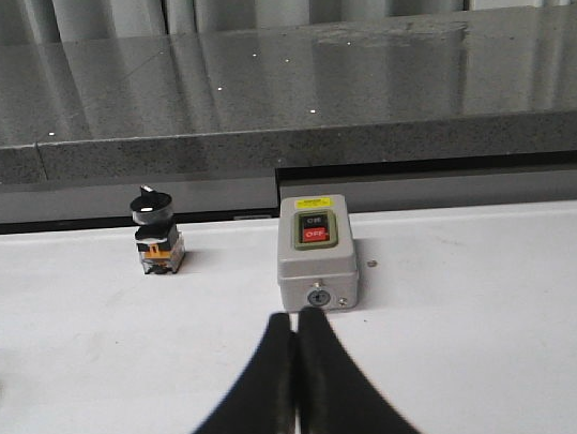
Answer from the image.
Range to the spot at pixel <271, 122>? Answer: ~508 mm
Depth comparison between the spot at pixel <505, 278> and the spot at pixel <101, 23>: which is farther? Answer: the spot at pixel <101, 23>
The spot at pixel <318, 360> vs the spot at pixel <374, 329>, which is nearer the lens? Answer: the spot at pixel <318, 360>
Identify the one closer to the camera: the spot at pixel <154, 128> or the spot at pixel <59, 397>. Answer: the spot at pixel <59, 397>
